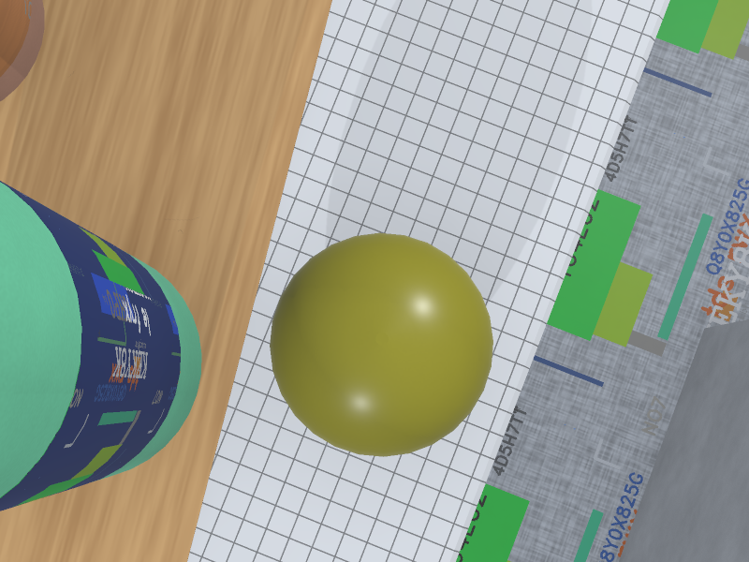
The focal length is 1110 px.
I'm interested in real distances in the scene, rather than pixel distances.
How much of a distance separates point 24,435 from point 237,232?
7.14 inches

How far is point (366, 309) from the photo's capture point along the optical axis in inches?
11.88

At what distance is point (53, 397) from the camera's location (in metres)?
0.20

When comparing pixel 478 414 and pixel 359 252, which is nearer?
pixel 359 252

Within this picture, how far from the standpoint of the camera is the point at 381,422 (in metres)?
0.31

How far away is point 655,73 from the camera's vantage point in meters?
1.29

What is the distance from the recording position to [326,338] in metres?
0.30

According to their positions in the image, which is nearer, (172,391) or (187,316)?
(172,391)

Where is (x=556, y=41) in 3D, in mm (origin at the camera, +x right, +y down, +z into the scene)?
(62, -81, 377)

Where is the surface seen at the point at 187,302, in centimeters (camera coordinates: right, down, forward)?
(-6.2, 0.7, 36.7)

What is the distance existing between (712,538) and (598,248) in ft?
1.31

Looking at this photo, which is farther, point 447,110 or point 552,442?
point 552,442

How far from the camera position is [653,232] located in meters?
1.27

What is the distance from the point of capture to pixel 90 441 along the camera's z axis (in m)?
0.25

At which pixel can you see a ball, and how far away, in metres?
(381, 345), 0.300 metres

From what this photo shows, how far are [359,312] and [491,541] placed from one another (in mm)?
986

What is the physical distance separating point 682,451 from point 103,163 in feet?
3.01

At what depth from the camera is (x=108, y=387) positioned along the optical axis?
24.2 centimetres
